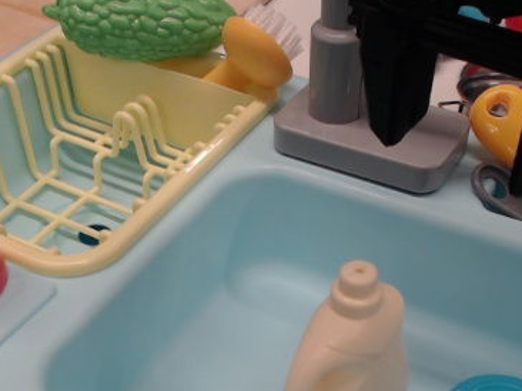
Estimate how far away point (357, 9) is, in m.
0.296
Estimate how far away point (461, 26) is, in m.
0.280
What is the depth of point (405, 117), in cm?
31.7
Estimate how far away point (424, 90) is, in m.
0.320
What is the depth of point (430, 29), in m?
0.284
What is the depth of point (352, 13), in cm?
29.9
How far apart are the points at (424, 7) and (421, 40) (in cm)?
1.1
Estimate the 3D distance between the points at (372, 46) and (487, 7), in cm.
4.4
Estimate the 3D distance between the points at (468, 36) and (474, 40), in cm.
0.2
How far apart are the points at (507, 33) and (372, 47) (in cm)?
4.3
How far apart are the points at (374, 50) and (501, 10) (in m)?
0.048
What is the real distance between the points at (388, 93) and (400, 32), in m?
0.023
